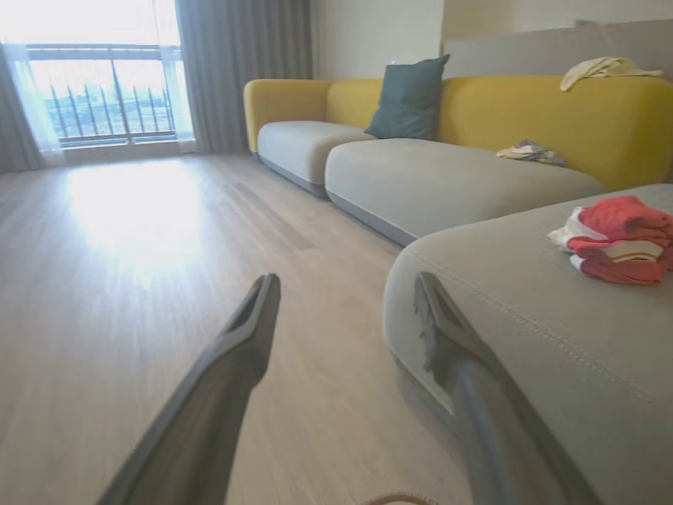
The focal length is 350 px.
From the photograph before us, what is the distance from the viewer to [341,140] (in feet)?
6.071

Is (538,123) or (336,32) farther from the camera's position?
(336,32)

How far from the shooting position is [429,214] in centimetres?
115.0

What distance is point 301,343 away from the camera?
91.0 cm

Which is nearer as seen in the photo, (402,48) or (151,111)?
(402,48)

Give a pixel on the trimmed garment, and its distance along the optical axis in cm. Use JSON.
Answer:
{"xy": [625, 243], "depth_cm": 41.9}

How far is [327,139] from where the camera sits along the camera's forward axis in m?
1.837

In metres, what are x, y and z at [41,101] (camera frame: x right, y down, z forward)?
(-2.273, -1.166, 2.661)

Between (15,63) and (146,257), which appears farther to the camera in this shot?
(15,63)

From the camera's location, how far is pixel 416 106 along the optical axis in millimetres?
1742

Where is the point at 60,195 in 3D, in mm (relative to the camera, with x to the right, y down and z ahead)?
(-1666, -346, 2124)

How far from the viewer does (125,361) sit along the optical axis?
865mm

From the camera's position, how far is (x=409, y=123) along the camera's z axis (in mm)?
1767

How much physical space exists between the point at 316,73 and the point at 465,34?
177.0 centimetres

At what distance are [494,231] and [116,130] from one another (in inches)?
134.45

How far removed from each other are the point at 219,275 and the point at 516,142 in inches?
51.02

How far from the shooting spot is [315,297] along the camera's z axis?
1105 mm

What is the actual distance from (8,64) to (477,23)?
319.7 cm
